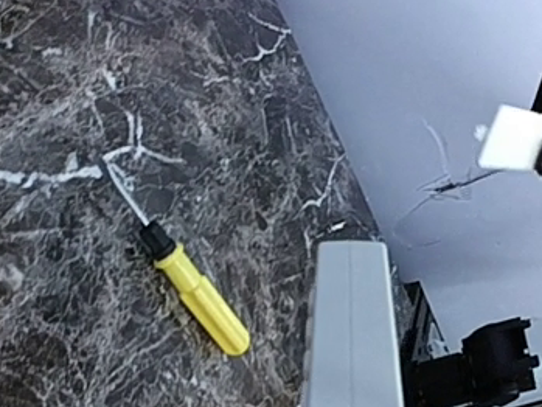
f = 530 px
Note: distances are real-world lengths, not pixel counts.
**Question:** Calculate the distance from the spot at pixel (27, 72) to the spot at pixel (357, 406). Roughly is fine.
**Answer:** approx. 10 inches

**Question:** Calculate the distance from the spot at pixel (359, 392) to the spot at pixel (471, 143). Roughly is fine.
**Answer:** approx. 26 inches

**Question:** Calculate the distance from the spot at pixel (188, 39) to the spot at pixel (471, 44). Roughly is fine.
**Answer:** approx. 16 inches

**Question:** Which one is closer to the lens, the spot at pixel (359, 392) or the spot at pixel (471, 143), in this image?
**Answer:** the spot at pixel (359, 392)

**Question:** Hey, which is nearer the camera, the spot at pixel (188, 39) or the spot at pixel (27, 72)?
**Answer:** the spot at pixel (27, 72)

**Question:** Depth to the spot at pixel (471, 44), please. Roughly is fine.
**Answer:** approx. 26 inches

**Question:** Tell me the distance from the viewpoint to the spot at pixel (357, 406). Roughly is fine.
**Answer:** approx. 4 inches

**Question:** Give the depth of the spot at pixel (97, 319) relative to the camera. Roughly is fine.
**Answer:** approx. 10 inches

